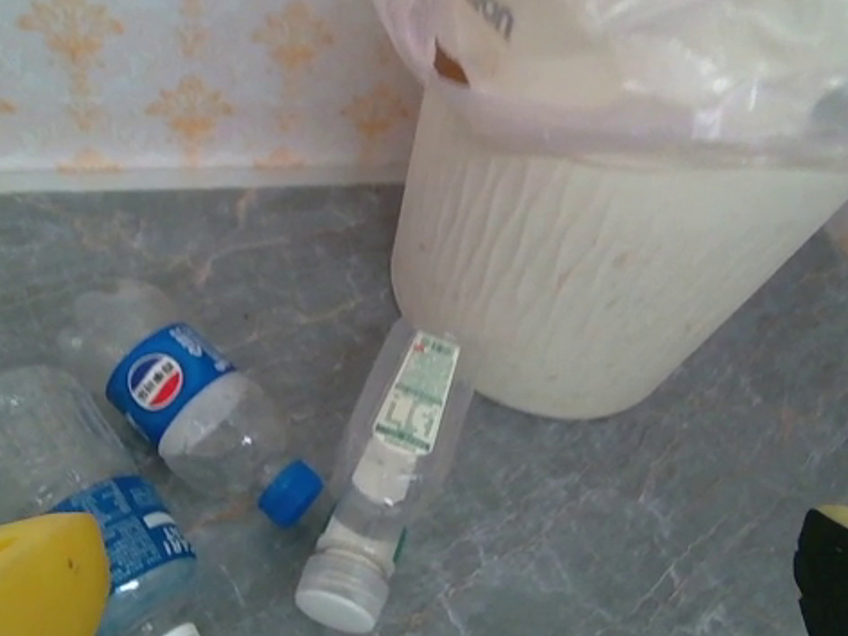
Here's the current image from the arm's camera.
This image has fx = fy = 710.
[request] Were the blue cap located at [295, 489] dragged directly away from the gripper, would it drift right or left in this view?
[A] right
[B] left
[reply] B
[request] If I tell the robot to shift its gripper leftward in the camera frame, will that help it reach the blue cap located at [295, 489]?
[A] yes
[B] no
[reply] A
